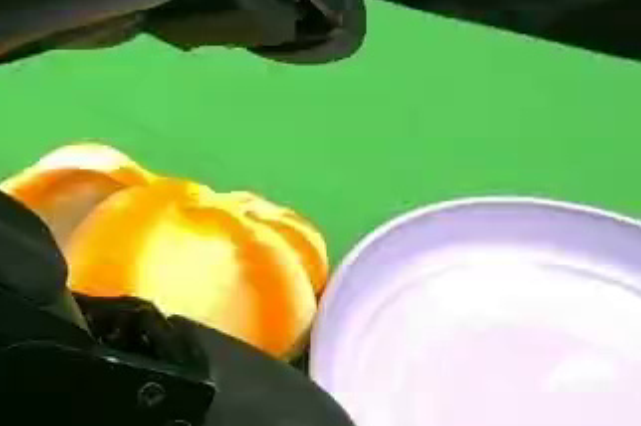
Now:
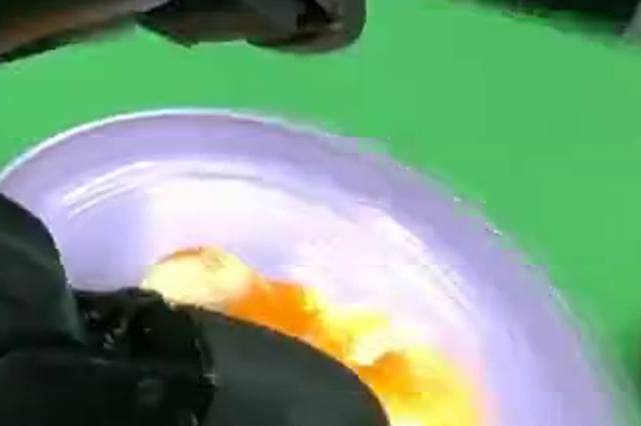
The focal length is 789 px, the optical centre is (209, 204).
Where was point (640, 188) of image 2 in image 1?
out of view
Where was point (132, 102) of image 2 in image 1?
[471, 187]
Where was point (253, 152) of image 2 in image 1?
[607, 251]
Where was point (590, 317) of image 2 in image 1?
out of view
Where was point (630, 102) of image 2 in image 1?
out of view
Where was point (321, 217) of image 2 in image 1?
out of view
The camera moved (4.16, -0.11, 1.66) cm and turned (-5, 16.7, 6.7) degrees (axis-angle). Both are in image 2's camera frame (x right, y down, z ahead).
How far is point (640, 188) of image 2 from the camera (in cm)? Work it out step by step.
Match in image 1: out of view, so can't triangulate
Depth by eye ≈ 39.7 cm
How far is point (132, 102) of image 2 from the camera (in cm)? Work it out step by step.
Match in image 1: (471, 187)
Lens distortion: small
Without the rotation = (471, 187) rotated by (5, -16.7, -6.7) degrees = (226, 104)
Disparity in x = 226 − 132 = 94 px
Pixels from centre = 226 − 209 = 17 px
Depth = (focal length × move right − pixels from centre × move ahead) ÷ disparity = (789 × 4.16 − 17 × 1.66) ÷ 94 = (3282.24 − 28.22) ÷ 94 = 3254.02 ÷ 94 = 34.6 cm
